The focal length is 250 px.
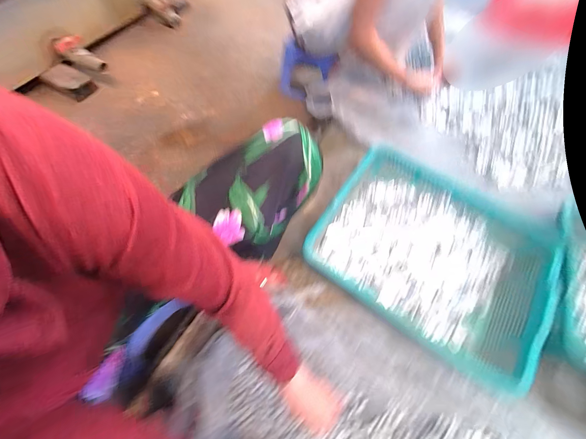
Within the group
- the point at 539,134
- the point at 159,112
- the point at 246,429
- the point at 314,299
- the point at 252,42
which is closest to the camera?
the point at 246,429

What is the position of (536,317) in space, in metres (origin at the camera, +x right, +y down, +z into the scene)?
(0.492, 0.199, 0.501)

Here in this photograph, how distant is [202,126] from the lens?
1.005 metres

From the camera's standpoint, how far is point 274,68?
116.8cm

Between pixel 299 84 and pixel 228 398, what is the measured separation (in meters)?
1.125

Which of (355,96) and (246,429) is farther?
(355,96)

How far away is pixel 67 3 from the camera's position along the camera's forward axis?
1008 millimetres

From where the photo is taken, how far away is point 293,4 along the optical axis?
30.39 inches

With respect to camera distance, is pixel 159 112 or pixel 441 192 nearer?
pixel 441 192

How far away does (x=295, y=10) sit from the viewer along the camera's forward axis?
0.773 metres

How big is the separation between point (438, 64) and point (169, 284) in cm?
107.7

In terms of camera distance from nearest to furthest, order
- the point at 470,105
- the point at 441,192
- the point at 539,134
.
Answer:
the point at 441,192 < the point at 539,134 < the point at 470,105

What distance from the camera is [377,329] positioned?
18.40 inches

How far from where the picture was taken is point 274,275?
59.0 cm

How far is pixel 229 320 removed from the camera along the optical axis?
34.1 centimetres

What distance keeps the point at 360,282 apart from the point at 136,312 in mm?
420

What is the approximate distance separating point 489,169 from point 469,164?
6.1 centimetres

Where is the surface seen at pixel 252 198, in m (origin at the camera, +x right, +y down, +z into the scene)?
(-0.055, -0.028, 0.340)

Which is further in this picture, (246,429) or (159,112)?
(159,112)

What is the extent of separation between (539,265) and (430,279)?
9.20 inches

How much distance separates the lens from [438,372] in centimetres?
48.7

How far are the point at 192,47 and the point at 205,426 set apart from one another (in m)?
1.543

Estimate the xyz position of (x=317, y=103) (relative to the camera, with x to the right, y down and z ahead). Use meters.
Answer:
(0.092, -0.430, 0.913)
